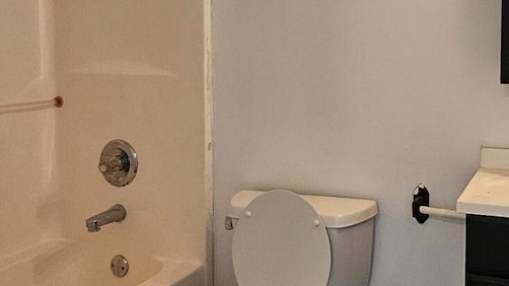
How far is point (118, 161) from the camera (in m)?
2.23
